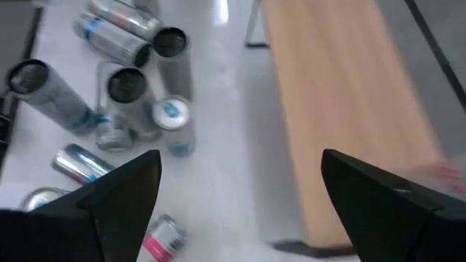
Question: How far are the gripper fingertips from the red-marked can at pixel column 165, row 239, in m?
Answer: 0.288

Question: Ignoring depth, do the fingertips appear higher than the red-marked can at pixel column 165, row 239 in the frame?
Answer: yes

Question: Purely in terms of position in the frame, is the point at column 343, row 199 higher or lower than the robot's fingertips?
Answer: lower

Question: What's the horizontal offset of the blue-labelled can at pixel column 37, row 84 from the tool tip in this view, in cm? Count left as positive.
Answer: +24.7

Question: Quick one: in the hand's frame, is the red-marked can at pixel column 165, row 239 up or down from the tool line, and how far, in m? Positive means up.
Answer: -0.218

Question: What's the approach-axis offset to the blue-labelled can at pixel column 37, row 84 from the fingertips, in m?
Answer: 0.222

